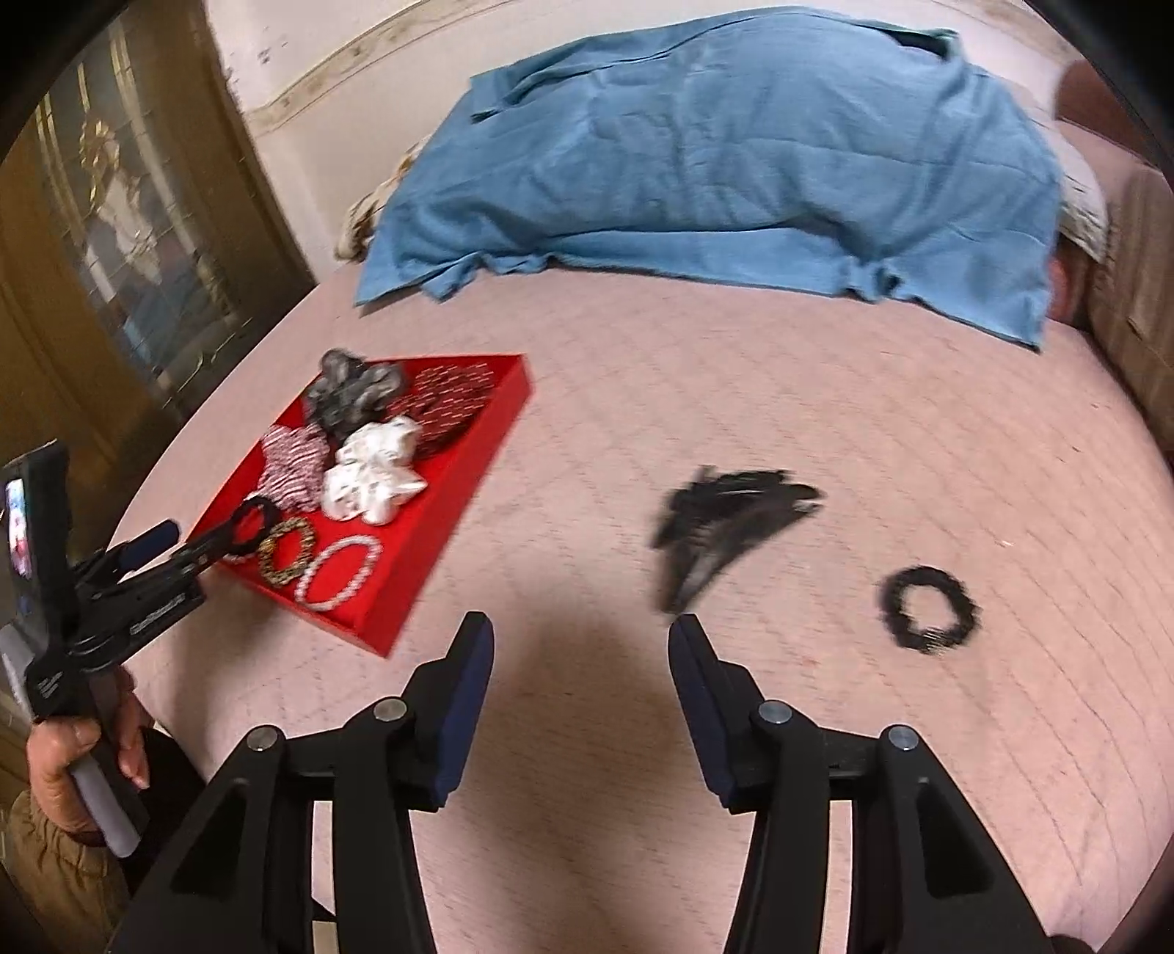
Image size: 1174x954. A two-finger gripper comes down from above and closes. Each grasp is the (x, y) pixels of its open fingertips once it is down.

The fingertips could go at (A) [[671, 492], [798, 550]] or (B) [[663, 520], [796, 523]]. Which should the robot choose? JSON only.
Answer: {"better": "A", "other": "finger_hits_object"}

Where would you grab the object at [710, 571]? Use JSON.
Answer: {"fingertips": [[679, 484], [773, 570]]}

